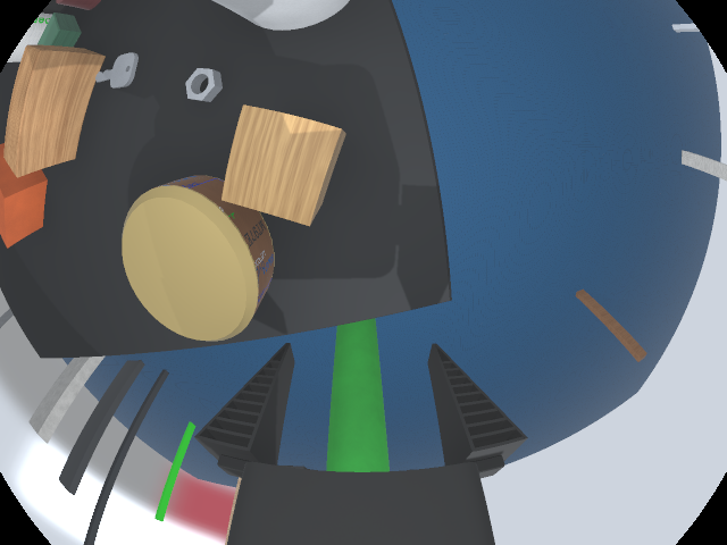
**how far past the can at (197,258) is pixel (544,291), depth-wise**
Roughly 112.1 cm.

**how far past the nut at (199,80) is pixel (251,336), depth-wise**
Roughly 7.8 cm.

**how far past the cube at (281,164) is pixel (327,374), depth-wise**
Roughly 137.1 cm.

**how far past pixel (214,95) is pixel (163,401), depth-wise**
Roughly 165.9 cm.

